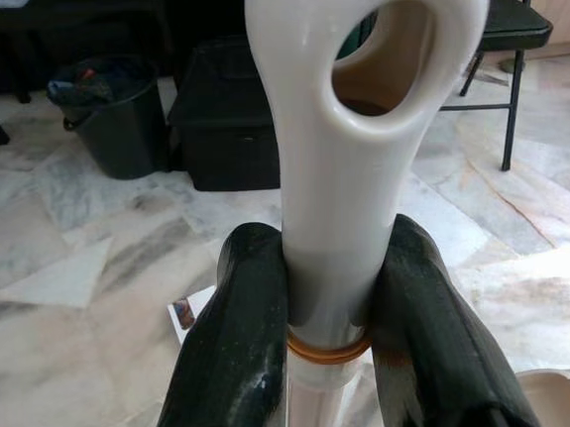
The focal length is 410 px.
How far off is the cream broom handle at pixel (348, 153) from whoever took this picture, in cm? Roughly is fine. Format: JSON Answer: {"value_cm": 6}
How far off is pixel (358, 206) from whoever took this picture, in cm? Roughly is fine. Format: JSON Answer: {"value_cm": 6}
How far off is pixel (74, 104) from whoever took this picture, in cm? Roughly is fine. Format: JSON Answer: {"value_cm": 97}
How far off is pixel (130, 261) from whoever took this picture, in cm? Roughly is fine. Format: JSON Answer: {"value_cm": 96}
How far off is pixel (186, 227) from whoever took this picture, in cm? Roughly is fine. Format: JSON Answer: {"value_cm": 102}
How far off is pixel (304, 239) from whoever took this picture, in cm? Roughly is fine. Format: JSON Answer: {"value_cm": 7}
